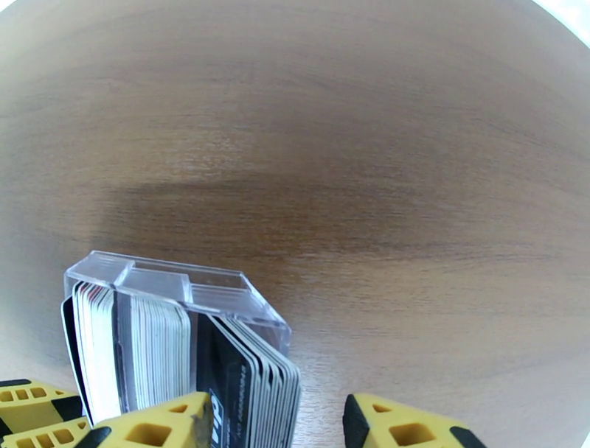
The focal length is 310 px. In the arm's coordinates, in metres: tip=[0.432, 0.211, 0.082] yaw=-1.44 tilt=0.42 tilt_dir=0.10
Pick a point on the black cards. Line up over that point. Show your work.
Black cards: at (243, 379)
Spot straight below the gripper: (298, 397)
Offset right in the picture ≈ -0.015 m
Offset up in the picture ≈ 0.011 m
Picture right, in the arm's axes = (cos(yaw), sin(yaw)) = (cos(-1.44), sin(-1.44)) = (0.130, -0.991)
Picture up, in the arm's axes = (-sin(yaw), cos(yaw)) = (0.991, 0.130)
Move = offset right × picture right + offset up × picture up = -0.015 × (0.130, -0.991) + 0.011 × (0.991, 0.130) = (0.009, 0.016) m
Goal = tip + move = (0.432, 0.211) + (0.009, 0.016) = (0.441, 0.227) m
Distance to move = √(0.009² + 0.016²) = 0.018 m
Lined up already (within 0.02 m)? 0.018 < 0.02, so yes
